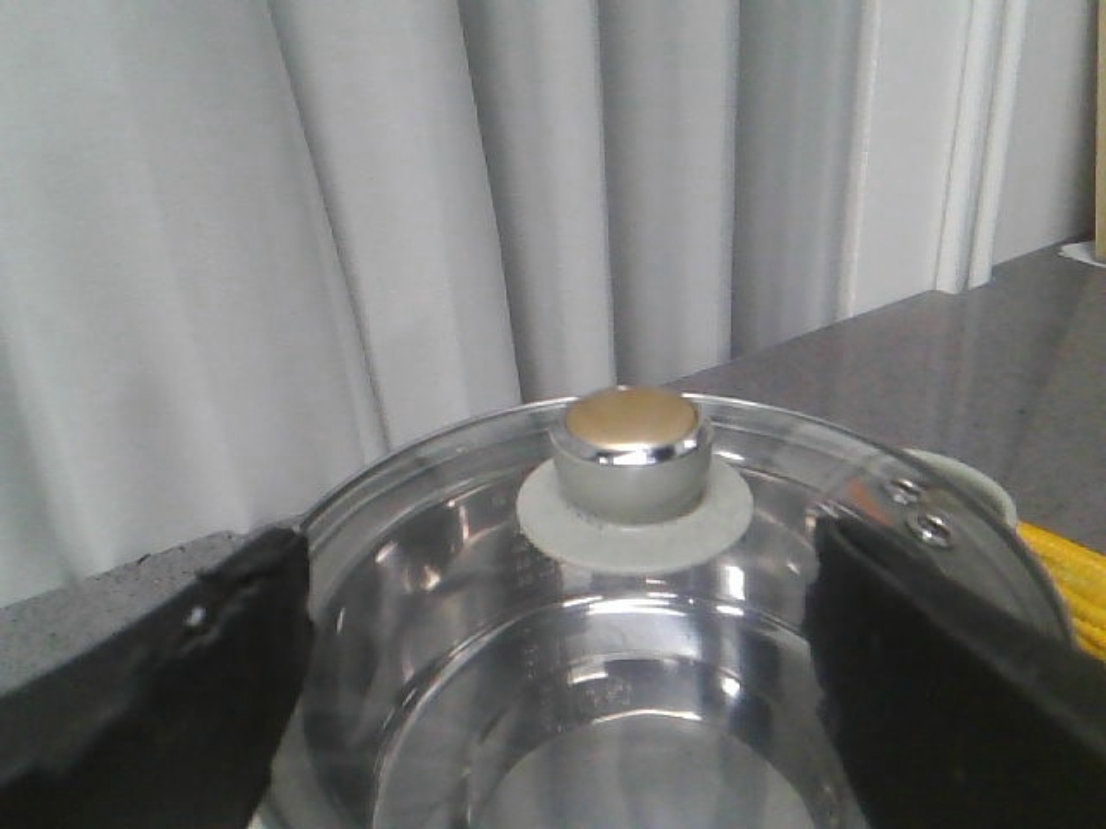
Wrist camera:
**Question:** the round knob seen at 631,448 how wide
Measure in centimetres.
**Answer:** 4.2cm

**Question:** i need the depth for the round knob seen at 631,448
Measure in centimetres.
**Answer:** 22.0cm

